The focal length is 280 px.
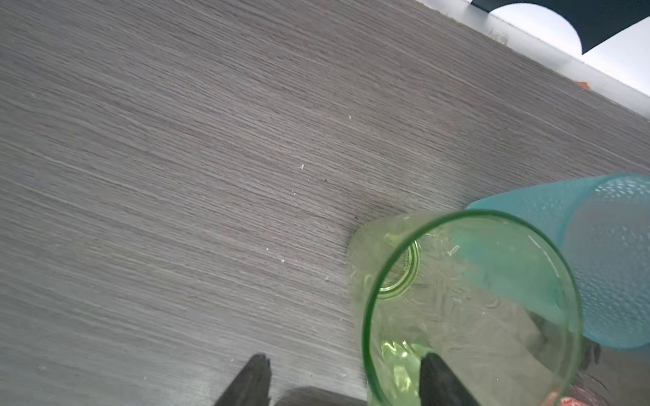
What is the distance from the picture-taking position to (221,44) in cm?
22.5

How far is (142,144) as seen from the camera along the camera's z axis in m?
0.22

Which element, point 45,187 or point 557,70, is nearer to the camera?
point 45,187

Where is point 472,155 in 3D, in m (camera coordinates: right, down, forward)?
(0.126, -0.037, 0.236)

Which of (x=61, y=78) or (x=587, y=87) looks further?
(x=587, y=87)

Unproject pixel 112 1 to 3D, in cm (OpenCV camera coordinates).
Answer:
(-15.4, -13.7, 21.9)

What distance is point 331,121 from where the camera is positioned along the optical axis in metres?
0.23

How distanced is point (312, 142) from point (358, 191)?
0.05m

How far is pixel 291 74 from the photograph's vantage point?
0.23m

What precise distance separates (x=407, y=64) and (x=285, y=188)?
13.8cm

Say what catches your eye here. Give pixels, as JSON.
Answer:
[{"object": "dimpled teal tumbler", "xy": [630, 265]}, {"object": "tall translucent green plastic tumbler", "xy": [471, 301]}]

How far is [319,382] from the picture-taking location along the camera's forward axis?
22.5 cm

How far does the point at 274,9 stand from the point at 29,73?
0.18m

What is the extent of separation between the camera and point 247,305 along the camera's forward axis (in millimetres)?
223

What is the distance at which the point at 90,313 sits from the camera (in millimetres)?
217

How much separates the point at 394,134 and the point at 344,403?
0.21 metres

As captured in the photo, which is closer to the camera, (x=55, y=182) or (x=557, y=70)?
(x=55, y=182)

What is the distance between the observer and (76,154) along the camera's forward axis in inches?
8.54
